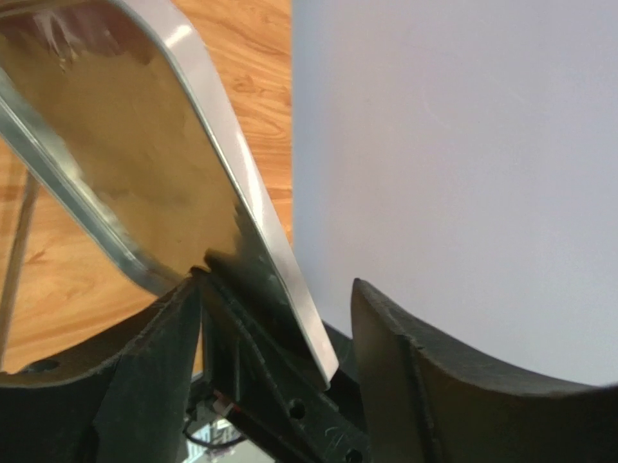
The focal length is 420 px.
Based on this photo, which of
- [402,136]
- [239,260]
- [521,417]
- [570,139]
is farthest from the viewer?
[402,136]

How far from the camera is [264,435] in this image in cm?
20.5

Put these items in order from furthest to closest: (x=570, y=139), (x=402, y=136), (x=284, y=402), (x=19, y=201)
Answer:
(x=402, y=136) → (x=570, y=139) → (x=19, y=201) → (x=284, y=402)

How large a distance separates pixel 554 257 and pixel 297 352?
65.0cm

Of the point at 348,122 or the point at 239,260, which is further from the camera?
the point at 348,122

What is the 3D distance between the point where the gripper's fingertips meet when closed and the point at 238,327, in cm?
4.9

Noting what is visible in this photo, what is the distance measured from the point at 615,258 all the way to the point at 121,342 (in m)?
0.761

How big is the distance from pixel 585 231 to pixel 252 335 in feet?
2.174

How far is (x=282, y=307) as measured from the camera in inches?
6.09

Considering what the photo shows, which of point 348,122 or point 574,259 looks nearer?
point 574,259

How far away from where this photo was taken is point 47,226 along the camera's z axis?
0.387 metres

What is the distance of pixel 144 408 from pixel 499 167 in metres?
0.738

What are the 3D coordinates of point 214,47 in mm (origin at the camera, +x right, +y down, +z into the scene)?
(-137, -266, 595)

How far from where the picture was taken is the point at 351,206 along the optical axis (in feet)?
2.780

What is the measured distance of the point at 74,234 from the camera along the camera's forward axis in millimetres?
414

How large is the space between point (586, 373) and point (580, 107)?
1.370 ft

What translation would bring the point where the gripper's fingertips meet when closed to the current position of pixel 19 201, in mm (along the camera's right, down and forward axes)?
(-254, -48, 214)

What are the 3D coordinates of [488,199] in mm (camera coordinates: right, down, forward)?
(301, -54, 731)

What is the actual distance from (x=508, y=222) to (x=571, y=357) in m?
0.239

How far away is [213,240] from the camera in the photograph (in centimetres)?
15.2

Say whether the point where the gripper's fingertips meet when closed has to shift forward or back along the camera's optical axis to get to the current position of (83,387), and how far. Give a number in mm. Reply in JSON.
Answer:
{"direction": "back", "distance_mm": 93}

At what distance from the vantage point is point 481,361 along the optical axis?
0.269 ft

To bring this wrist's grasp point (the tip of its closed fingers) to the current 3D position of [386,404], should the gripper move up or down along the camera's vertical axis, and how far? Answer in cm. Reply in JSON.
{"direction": "down", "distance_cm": 2.0}

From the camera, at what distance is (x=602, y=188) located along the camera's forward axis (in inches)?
25.82

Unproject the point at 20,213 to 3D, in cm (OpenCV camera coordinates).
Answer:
(-26.7, -1.7, 36.4)

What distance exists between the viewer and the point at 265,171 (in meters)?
0.733
